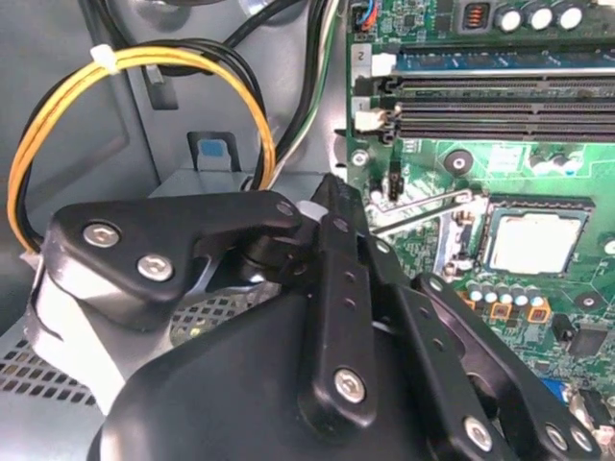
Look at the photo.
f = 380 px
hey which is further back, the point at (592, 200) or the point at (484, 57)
the point at (592, 200)
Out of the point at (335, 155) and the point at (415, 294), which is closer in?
the point at (415, 294)
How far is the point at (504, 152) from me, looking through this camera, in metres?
roughly 0.160 m
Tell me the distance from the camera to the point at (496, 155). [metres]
roughly 0.161 m
